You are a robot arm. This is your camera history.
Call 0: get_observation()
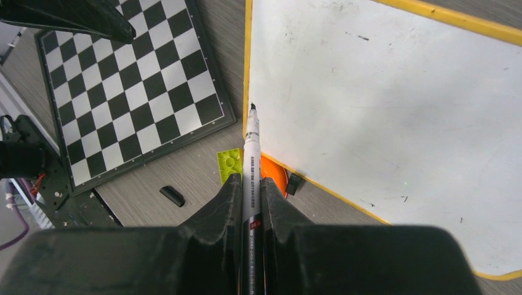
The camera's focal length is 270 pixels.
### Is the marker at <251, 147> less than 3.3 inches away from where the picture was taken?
nope

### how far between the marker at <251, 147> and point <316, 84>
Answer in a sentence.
The distance separating the marker at <251, 147> and point <316, 84> is roughly 4.0 inches.

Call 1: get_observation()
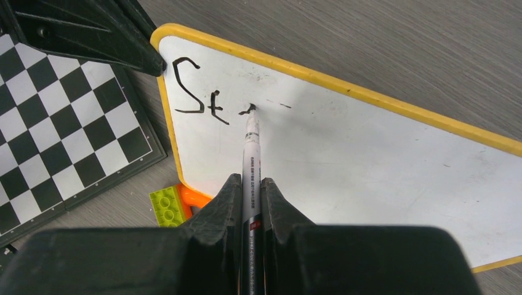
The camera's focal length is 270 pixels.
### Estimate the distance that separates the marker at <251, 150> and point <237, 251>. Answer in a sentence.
Measured in 3D, the distance from the marker at <251, 150> to point <237, 251> is 2.5 inches.

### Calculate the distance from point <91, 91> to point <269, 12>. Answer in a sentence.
distance from point <91, 91> to point <269, 12> is roughly 9.7 inches

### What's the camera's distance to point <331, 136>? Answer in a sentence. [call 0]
The estimated depth of point <331, 136> from the camera is 9.8 inches.

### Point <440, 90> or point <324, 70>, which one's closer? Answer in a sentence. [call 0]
The nearer to the camera, of point <324, 70> and point <440, 90>, is point <440, 90>.

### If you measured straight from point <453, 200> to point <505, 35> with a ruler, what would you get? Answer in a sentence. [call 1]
The distance of point <453, 200> from point <505, 35> is about 9.8 inches.

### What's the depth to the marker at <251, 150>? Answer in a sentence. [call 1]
The marker at <251, 150> is at a depth of 5.8 inches.

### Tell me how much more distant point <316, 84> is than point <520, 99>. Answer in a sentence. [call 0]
The depth gap between point <520, 99> and the farther point <316, 84> is 2.8 inches.

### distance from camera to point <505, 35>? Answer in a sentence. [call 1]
The distance from the camera to point <505, 35> comes out to 11.7 inches.

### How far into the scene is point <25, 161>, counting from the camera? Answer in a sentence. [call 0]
The estimated depth of point <25, 161> from the camera is 17.3 inches.

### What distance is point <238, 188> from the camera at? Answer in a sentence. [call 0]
Point <238, 188> sits 4.9 inches from the camera.

